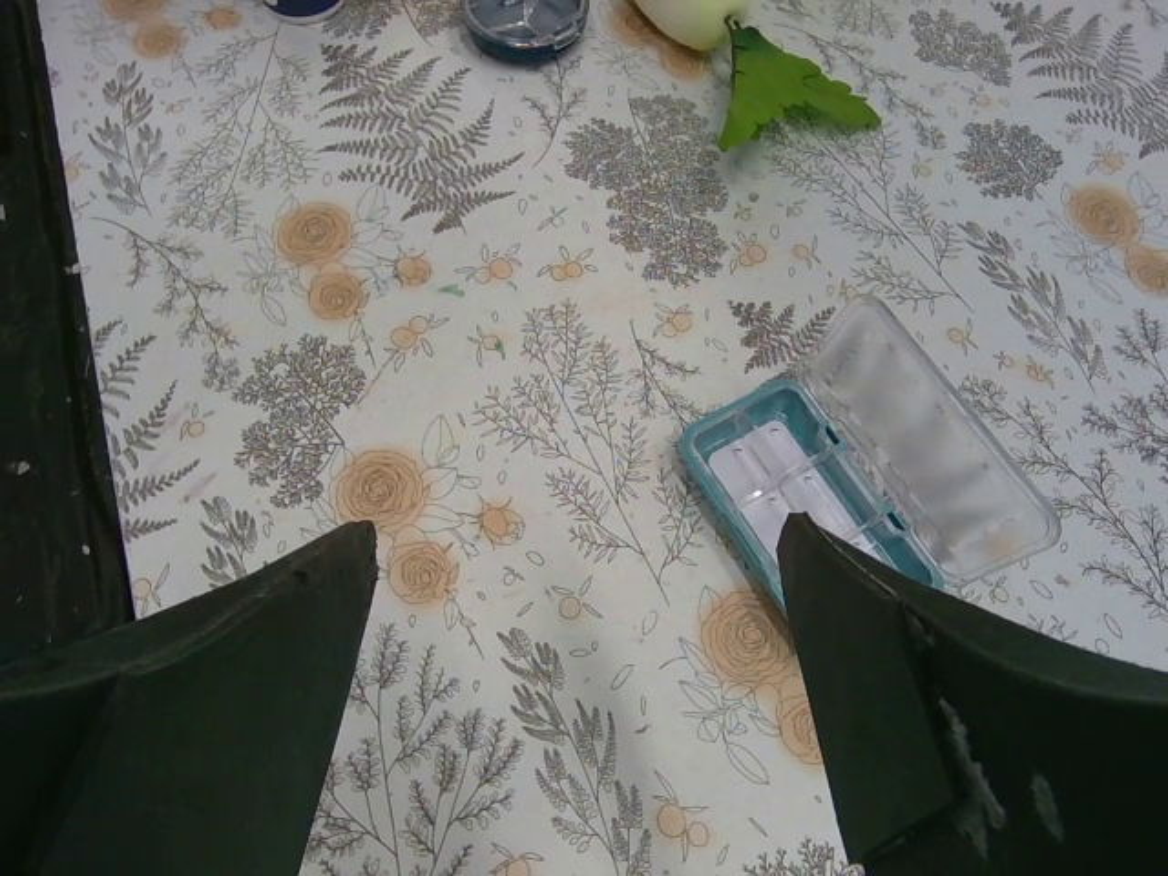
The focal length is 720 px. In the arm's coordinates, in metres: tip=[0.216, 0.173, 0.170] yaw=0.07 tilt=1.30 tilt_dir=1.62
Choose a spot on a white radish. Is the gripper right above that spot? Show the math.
White radish: at (703, 28)
Where the gripper would land: (562, 651)
Gap right in the picture ≈ 0.074 m
Gap up in the picture ≈ 0.334 m
Picture right, in the arm's axes = (cos(yaw), sin(yaw)) = (cos(0.07), sin(0.07)) = (0.998, 0.070)
Picture up, in the arm's axes = (-sin(yaw), cos(yaw)) = (-0.070, 0.998)
Move = gap right × picture right + gap up × picture up = 0.074 × (0.998, 0.070) + 0.334 × (-0.070, 0.998) = (0.050, 0.339) m
New position = tip + move = (0.216, 0.173) + (0.050, 0.339) = (0.266, 0.512) m
Length of the move = √(0.050² + 0.339²) = 0.343 m
Lined up (within 0.02 m)? 0.343 ≥ 0.02, so no
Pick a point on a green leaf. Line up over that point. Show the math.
Green leaf: at (776, 86)
Where the gripper would land: (562, 651)
Gap right in the picture ≈ 0.107 m
Gap up in the picture ≈ 0.279 m
Picture right, in the arm's axes = (cos(yaw), sin(yaw)) = (cos(0.07), sin(0.07)) = (0.998, 0.070)
Picture up, in the arm's axes = (-sin(yaw), cos(yaw)) = (-0.070, 0.998)
Move = gap right × picture right + gap up × picture up = 0.107 × (0.998, 0.070) + 0.279 × (-0.070, 0.998) = (0.087, 0.286) m
New position = tip + move = (0.216, 0.173) + (0.087, 0.286) = (0.303, 0.459) m
Length of the move = √(0.087² + 0.286²) = 0.299 m
Lined up before moving (within 0.02 m)? 0.299 ≥ 0.02, so no
